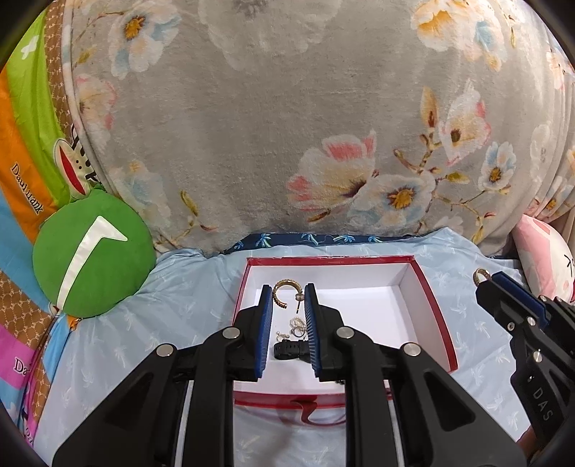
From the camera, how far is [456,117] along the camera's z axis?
12.00 inches

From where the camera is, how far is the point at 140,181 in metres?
0.41

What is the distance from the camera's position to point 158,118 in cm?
31.8

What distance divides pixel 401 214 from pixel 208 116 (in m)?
0.48

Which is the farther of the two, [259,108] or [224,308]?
[224,308]

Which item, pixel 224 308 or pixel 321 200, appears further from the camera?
pixel 321 200

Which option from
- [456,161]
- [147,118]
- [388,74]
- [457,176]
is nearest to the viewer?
[388,74]

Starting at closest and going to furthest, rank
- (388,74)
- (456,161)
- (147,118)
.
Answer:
(388,74) < (147,118) < (456,161)

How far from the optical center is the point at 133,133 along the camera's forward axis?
0.33m

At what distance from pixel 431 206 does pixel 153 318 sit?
0.71m

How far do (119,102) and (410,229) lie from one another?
75.2cm

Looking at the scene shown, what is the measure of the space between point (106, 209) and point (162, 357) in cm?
55.6

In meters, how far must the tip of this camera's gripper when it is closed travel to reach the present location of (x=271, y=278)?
0.31

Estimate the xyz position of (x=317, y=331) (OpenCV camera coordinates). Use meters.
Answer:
(0.012, 0.039, 0.081)

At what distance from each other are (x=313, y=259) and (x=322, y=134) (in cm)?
22.5

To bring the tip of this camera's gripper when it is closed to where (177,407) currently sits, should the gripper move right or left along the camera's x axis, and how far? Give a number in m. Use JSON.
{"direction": "left", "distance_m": 0.037}

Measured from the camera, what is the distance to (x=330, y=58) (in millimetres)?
258

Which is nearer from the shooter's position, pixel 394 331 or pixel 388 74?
pixel 388 74

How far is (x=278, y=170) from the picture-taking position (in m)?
0.41

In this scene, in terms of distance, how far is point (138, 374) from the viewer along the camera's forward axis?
0.05 metres

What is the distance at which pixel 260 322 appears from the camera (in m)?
0.09

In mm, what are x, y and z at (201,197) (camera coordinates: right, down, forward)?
(-185, -78, 446)

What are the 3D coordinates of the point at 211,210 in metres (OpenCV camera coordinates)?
(-0.170, -0.051, 0.471)

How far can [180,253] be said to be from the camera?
0.55 metres

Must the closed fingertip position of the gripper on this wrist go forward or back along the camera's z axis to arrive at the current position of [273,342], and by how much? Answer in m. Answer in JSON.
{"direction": "forward", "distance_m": 0.227}

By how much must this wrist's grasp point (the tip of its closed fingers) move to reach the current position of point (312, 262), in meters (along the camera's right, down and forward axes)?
(0.047, 0.019, 0.275)

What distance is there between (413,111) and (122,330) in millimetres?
739
